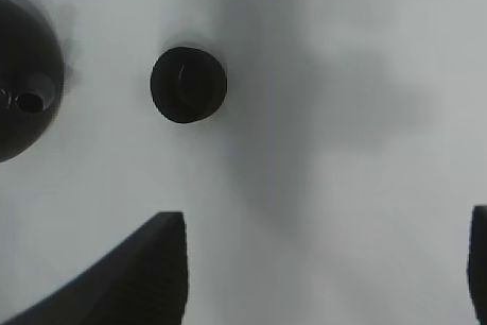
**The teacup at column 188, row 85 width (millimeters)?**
Approximately 44mm.

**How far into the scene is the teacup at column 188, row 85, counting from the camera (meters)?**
Approximately 0.313m.

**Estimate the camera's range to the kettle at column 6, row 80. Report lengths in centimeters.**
Approximately 29.1cm.

